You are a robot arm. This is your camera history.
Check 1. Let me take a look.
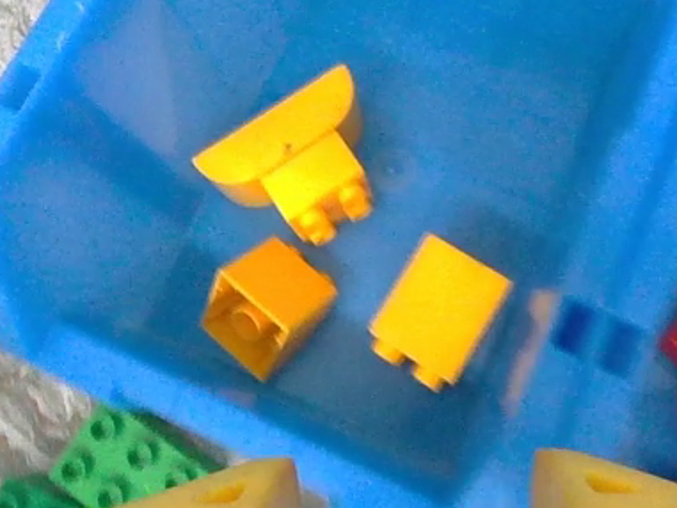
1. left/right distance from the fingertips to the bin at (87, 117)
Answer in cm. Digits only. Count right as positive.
-9.1
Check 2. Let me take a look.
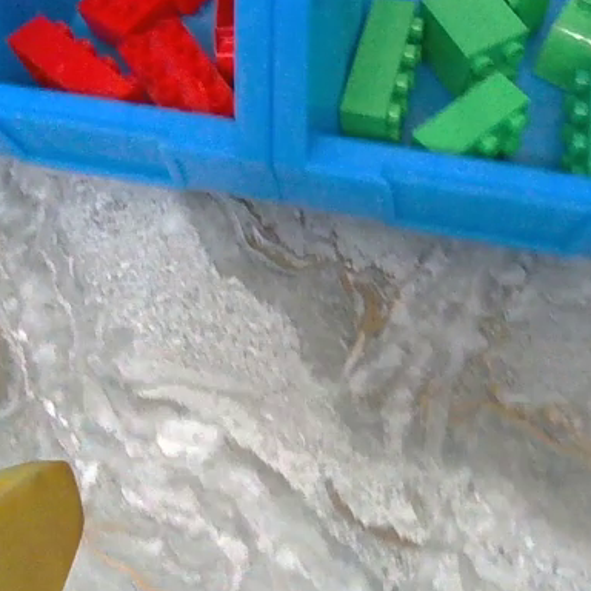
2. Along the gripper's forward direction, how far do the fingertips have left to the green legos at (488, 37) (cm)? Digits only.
20.1
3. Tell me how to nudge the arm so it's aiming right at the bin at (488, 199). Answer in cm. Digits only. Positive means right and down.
[4.1, -0.3]
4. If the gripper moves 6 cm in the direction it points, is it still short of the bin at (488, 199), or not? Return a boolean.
true
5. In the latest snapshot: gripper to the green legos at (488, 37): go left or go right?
right
